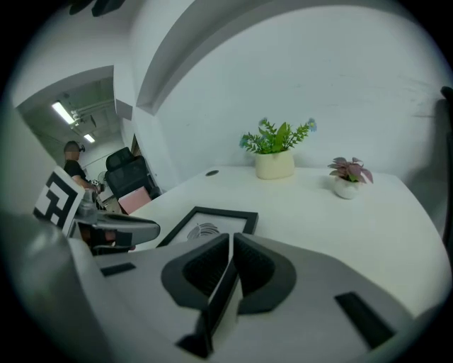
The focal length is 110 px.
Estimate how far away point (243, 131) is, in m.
0.421
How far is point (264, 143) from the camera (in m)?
0.293
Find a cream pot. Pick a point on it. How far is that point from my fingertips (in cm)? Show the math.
Where the fingertips would meet: at (222, 230), depth: about 10.7 cm
Cream pot: at (274, 165), depth: about 28.7 cm
Ahead = object depth - fingertip depth = 28.7 - 10.7 = 18.0 cm
Right of the fingertips: about 13.4 cm
Down from the fingertips: about -9.4 cm
Distance = sqrt(ahead^2 + right^2 + down^2) = sqrt(18.0^2 + 13.4^2 + (-9.4)^2) = 24.3 cm
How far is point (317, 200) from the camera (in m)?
0.180
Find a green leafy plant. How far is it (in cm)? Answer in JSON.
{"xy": [277, 138], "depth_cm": 28.1}
